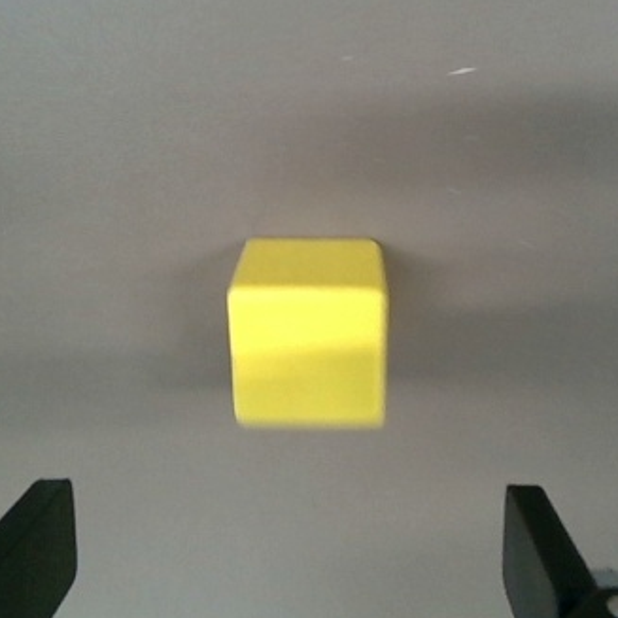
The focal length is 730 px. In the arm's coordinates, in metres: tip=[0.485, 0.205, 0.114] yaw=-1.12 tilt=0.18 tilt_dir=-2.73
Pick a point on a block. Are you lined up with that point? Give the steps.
Block: pixel (307, 329)
Spot straight below the gripper: (309, 363)
Gap right in the image ~ 0.000 m
Gap up in the image ~ 0.012 m
Image right, in the arm's axes = (cos(yaw), sin(yaw)) = (cos(-1.12), sin(-1.12)) = (0.436, -0.900)
Image up, in the arm's axes = (-sin(yaw), cos(yaw)) = (0.900, 0.436)
Move = gap right * image right + gap up * image up = 0.000 * (0.436, -0.900) + 0.012 * (0.900, 0.436) = (0.011, 0.005) m
Target = tip + move = (0.485, 0.205) + (0.011, 0.005) = (0.496, 0.210) m
Distance to move = sqrt(0.011**2 + 0.005**2) = 0.012 m
Lined up (within 0.02 m)? 0.012 < 0.02, so yes
